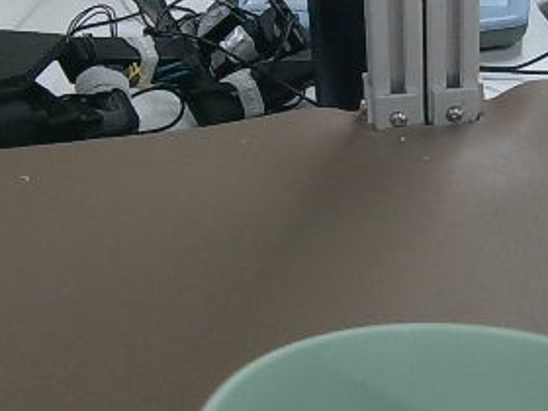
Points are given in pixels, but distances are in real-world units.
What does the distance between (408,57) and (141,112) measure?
291 mm

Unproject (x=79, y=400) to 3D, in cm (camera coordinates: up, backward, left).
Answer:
(-7.8, -38.3, 7.8)

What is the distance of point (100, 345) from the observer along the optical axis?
0.409 meters

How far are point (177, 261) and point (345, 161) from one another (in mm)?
115

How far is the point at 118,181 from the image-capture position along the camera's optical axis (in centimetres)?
51.6

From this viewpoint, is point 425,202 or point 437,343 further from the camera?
point 425,202

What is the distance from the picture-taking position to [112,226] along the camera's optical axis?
48.1 cm

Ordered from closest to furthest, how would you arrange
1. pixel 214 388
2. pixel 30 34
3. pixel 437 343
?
1. pixel 437 343
2. pixel 214 388
3. pixel 30 34

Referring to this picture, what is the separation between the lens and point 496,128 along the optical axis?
519 mm

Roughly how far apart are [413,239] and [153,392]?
14.4 centimetres

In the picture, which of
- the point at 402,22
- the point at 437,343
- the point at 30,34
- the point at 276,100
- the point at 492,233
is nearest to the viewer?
the point at 437,343

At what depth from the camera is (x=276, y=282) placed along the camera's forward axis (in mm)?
430

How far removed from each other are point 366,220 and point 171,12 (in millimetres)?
473

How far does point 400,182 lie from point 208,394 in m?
0.167

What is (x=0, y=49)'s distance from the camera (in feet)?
2.077

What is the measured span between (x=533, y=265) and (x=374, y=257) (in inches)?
2.95

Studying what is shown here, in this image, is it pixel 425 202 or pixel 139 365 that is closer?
pixel 139 365

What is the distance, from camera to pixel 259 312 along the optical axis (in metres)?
0.414

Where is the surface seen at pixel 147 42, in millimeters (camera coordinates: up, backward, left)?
(132, -741, 101)

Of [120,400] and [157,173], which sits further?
[157,173]

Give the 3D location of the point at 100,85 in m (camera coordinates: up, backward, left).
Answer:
(0.089, -0.686, 0.127)

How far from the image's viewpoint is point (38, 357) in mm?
408

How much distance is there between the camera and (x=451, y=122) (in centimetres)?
52.4
